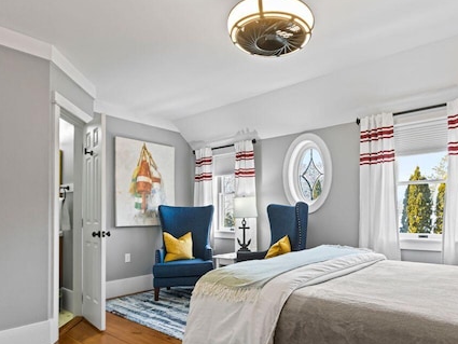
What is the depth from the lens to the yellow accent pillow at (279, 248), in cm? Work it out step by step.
Opposite edges: (264, 257), (291, 249)
True size across the line of sight ≈ 30.7 cm
Size in the image = sqrt((291 - 264)^2 + (257 - 249)^2) = 28 px
Focal length ≈ 330 px
Distance = focal length * true size / size in the image = 330 * 30.7 / 28 = 361.8 cm
